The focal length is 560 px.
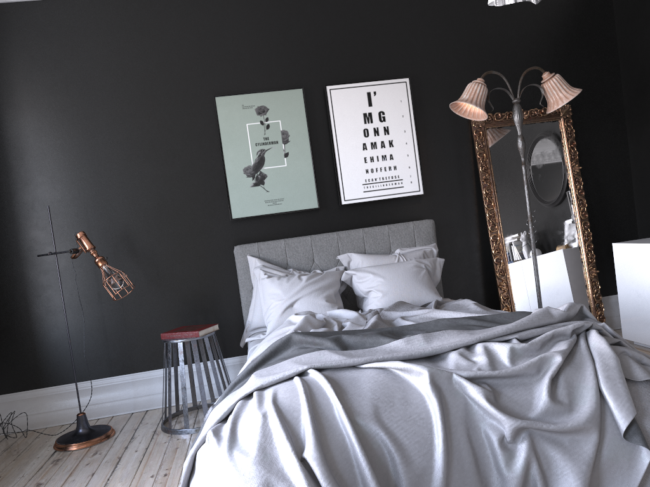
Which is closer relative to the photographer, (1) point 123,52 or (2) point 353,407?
(2) point 353,407

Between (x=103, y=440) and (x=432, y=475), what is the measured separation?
286 centimetres

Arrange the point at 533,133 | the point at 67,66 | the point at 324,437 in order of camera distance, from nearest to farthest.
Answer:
the point at 324,437 < the point at 67,66 < the point at 533,133

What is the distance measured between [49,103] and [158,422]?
277 centimetres

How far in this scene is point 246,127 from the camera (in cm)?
486

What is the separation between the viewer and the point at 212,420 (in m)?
2.64

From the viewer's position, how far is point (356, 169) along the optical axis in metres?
5.01

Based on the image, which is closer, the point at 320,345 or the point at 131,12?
the point at 320,345

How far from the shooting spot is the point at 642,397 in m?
2.43

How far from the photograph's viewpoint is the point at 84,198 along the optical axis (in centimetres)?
474

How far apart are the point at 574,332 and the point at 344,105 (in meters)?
3.03

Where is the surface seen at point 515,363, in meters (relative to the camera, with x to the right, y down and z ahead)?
(0.86, 0.49, 2.56)

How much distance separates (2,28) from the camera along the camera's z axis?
15.1ft

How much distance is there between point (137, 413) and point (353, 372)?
2.86m

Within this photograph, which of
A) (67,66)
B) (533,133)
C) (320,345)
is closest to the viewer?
(320,345)

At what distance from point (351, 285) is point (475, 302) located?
1117 mm

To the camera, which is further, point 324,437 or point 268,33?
point 268,33

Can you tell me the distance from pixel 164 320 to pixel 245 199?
126 cm

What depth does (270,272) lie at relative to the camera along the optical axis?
15.0 feet

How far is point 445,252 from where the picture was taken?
17.1 feet

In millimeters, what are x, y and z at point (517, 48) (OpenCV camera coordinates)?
(1790, -1924, 5246)

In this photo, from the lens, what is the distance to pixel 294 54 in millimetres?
4955

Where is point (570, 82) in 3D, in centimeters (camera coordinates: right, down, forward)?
(232, -164, 533)
